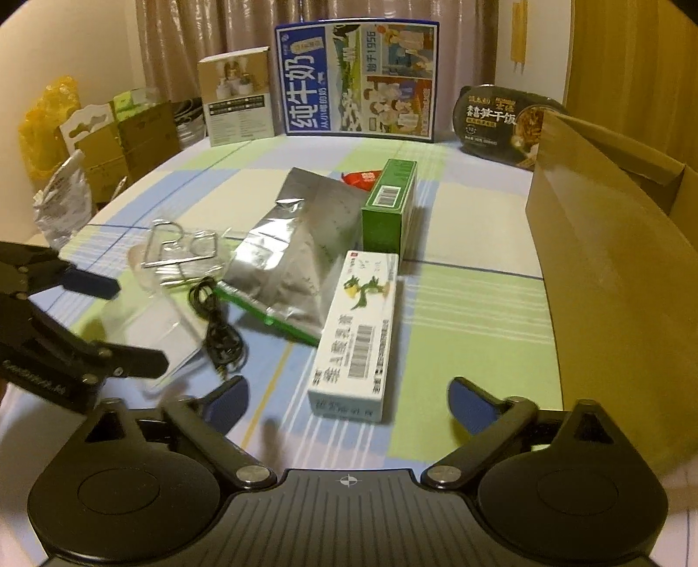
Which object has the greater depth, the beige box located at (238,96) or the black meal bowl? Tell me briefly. Farther: the beige box
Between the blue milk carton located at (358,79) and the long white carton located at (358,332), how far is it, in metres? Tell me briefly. About 0.479m.
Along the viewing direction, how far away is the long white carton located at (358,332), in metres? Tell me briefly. Somewhere near 0.187m.
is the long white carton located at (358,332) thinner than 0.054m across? Yes.
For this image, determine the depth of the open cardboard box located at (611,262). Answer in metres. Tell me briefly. Looks like 0.128m.
